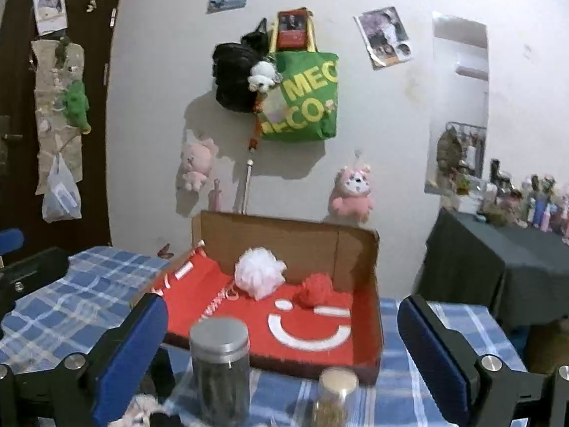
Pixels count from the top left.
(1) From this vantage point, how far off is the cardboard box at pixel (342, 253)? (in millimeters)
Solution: 578 millimeters
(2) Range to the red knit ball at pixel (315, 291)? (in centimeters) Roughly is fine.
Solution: 52 centimeters
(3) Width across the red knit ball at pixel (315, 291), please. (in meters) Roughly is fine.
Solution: 0.06 meters
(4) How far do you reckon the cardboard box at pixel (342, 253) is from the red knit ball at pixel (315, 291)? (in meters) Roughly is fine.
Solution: 0.10 meters
